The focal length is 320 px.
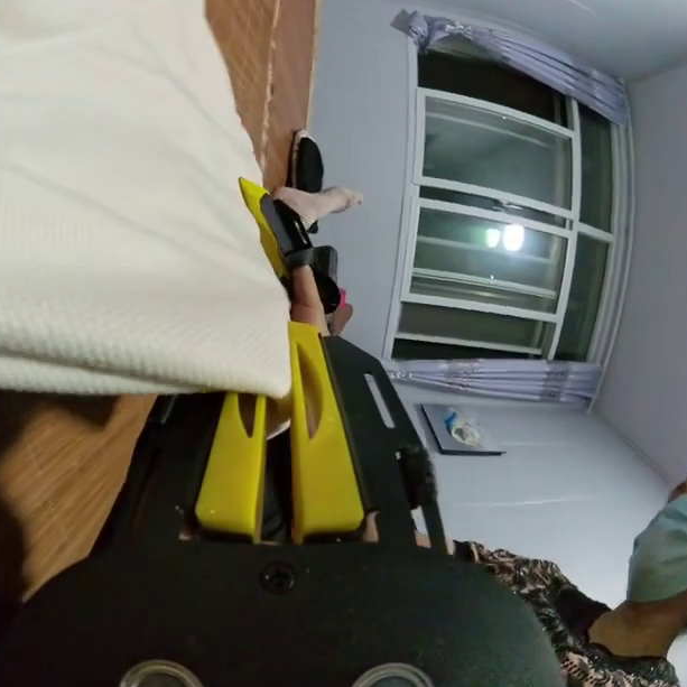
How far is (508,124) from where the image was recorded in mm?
2088

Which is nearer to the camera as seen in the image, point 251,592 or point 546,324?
point 251,592

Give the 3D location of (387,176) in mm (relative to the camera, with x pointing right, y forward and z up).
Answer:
(352, 2101, 1181)

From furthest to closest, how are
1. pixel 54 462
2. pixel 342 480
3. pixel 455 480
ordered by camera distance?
pixel 455 480
pixel 54 462
pixel 342 480

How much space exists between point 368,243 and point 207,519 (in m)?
2.337

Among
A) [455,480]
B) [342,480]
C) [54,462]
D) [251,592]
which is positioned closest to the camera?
[251,592]

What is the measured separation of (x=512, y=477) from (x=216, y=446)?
2.284m

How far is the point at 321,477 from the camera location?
0.233 ft

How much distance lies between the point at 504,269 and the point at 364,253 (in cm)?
123.1

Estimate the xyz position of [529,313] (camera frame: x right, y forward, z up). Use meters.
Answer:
(1.654, 2.587, 0.247)

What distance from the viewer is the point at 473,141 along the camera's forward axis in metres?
2.135

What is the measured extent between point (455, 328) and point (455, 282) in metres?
0.384

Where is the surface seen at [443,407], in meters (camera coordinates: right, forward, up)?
(0.825, 2.541, -0.516)

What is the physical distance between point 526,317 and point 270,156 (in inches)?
106.66

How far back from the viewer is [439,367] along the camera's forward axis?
2.509m

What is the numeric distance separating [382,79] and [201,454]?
2.648m

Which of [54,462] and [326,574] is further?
[54,462]

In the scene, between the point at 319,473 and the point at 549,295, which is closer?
the point at 319,473

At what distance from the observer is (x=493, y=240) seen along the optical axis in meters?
2.411

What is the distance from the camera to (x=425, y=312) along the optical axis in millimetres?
2573

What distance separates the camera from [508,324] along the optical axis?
264.9 centimetres

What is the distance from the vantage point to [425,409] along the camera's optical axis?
8.133 feet

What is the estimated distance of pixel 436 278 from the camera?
248.6 cm
